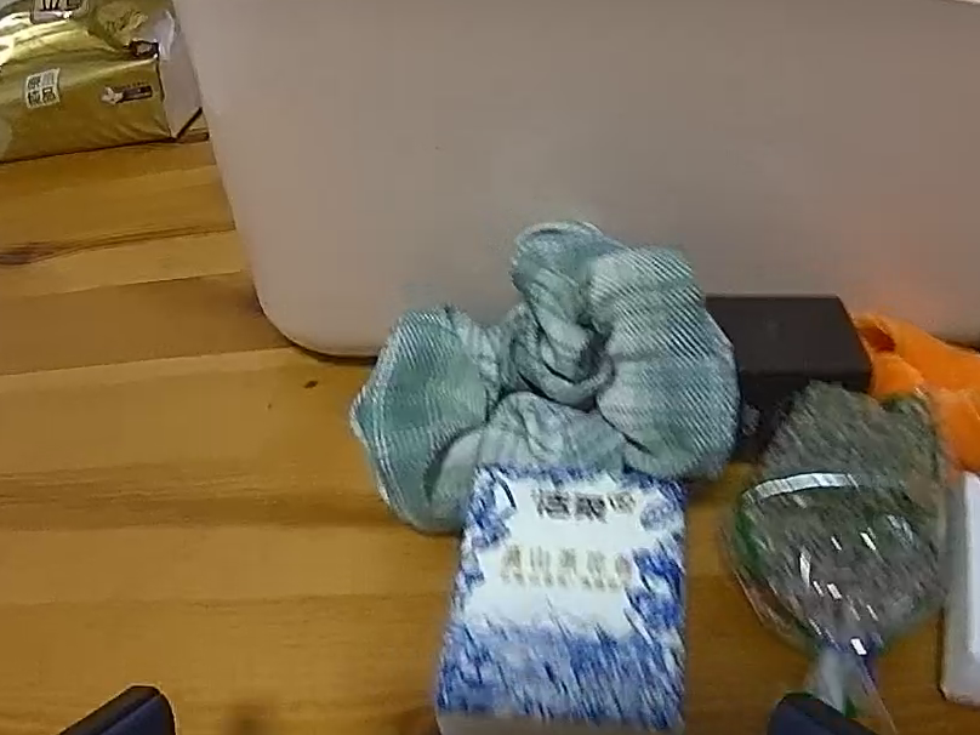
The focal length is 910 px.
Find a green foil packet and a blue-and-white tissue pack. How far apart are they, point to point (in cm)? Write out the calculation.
Green foil packet: at (844, 516), depth ≈ 18.9 cm
Blue-and-white tissue pack: at (565, 619), depth ≈ 17.3 cm
Gap across the image ≈ 6.7 cm
Depth gap = 18.9 - 17.3 = 1.6 cm
Straight-line distance = √(gap across the image² + depth gap²) = √(6.7² + 1.6²) = 6.9 cm
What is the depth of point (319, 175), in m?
0.219
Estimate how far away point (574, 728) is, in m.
0.163
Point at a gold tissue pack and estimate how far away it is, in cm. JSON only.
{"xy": [56, 79], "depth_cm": 37.9}
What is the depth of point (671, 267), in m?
0.186
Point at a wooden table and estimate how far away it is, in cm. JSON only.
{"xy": [50, 479], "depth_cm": 24.1}
